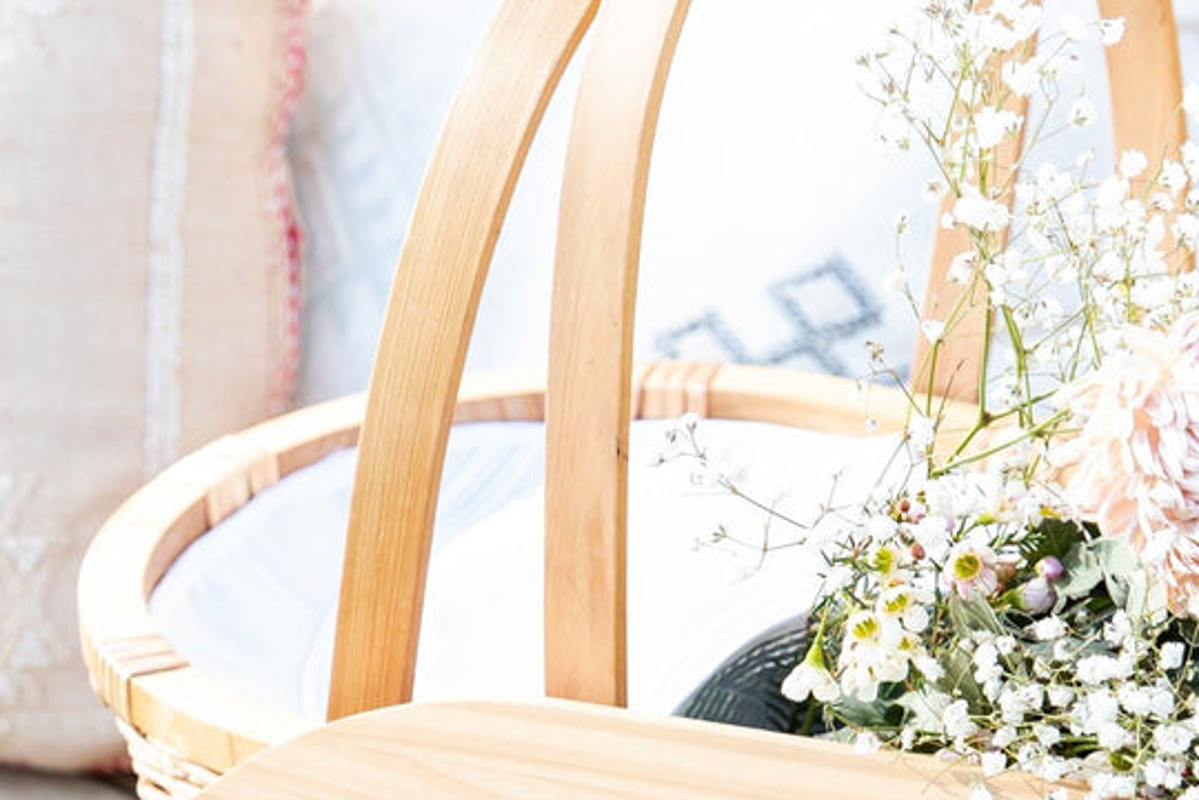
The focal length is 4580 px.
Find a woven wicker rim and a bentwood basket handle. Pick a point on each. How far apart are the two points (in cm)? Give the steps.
Woven wicker rim: at (303, 438), depth ≈ 146.7 cm
Bentwood basket handle: at (618, 116), depth ≈ 112.1 cm
Gap in the image plane ≈ 12.8 cm
Depth gap = 146.7 - 112.1 = 34.6 cm
Distance = sqrt(gap in the image plane^2 + depth gap^2) = sqrt(12.8^2 + 34.6^2) = 36.9 cm
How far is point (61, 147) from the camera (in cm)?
172.7
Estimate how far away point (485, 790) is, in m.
1.16
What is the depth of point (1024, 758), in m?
1.11
